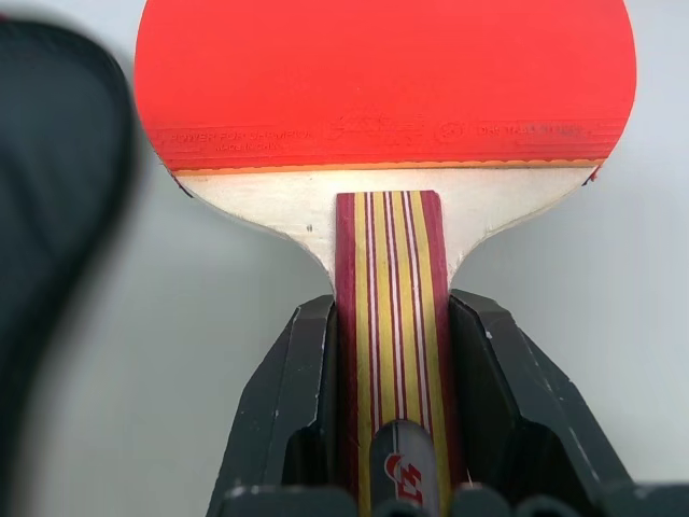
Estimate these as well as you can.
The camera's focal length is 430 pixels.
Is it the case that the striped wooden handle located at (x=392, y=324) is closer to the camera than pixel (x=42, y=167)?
Yes
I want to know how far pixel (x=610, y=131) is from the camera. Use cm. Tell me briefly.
Measured from the camera, pixel (x=610, y=131) is 11.0cm away.
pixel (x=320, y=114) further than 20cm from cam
No
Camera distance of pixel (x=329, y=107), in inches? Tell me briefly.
The depth of pixel (x=329, y=107) is 4.4in.
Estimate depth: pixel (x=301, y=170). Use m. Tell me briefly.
Pixel (x=301, y=170) has a depth from the camera of 0.108m.
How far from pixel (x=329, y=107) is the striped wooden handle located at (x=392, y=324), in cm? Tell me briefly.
The distance separating the striped wooden handle located at (x=392, y=324) and pixel (x=329, y=107) is roughly 6.0cm.
